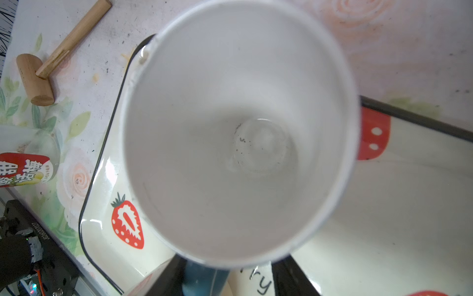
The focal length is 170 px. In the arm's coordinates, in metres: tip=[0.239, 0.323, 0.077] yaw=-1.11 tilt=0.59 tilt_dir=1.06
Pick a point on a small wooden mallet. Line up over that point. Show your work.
Small wooden mallet: at (35, 71)
Where the gripper would land: (229, 251)
Gap right in the picture ≈ -0.329 m
Gap up in the picture ≈ 0.173 m
Picture right, in the arm's axes = (cos(yaw), sin(yaw)) = (cos(-1.11), sin(-1.11)) = (0.445, -0.896)
Picture up, in the arm's axes = (-sin(yaw), cos(yaw)) = (0.896, 0.445)
Move = gap right * picture right + gap up * picture up = -0.329 * (0.445, -0.896) + 0.173 * (0.896, 0.445) = (0.009, 0.372) m
Goal = tip + move = (0.239, 0.323) + (0.009, 0.372) = (0.248, 0.695) m
Distance to move = sqrt(0.009^2 + 0.372^2) = 0.372 m
Already lined up (within 0.02 m)? 0.372 >= 0.02, so no
